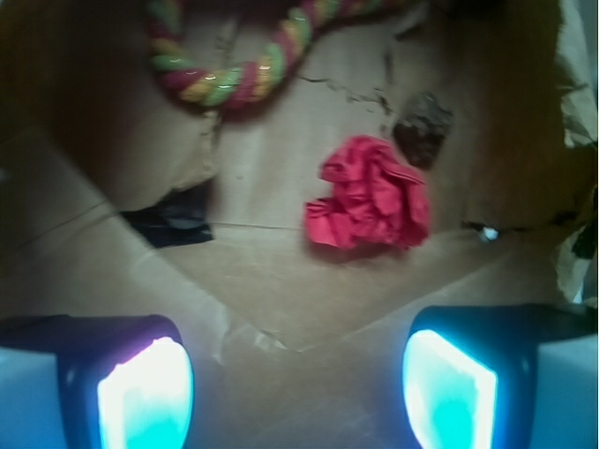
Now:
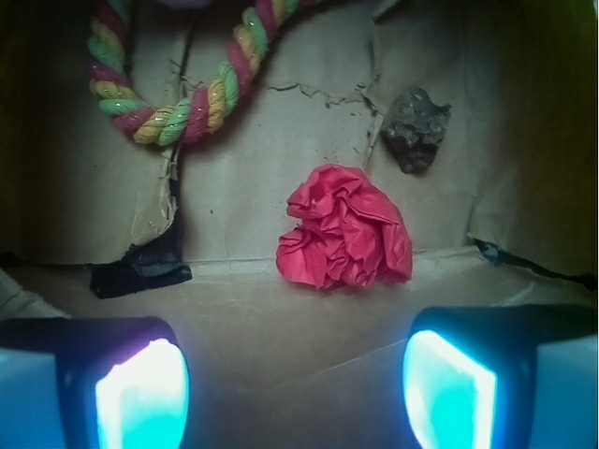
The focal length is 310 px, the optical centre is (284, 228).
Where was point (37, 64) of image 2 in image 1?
out of view
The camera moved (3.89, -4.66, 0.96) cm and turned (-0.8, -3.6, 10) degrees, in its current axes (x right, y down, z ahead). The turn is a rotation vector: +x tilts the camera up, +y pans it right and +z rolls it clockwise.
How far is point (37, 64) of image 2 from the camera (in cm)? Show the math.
Same point in image 1: out of view, so can't triangulate
Depth by eye: about 15.6 cm
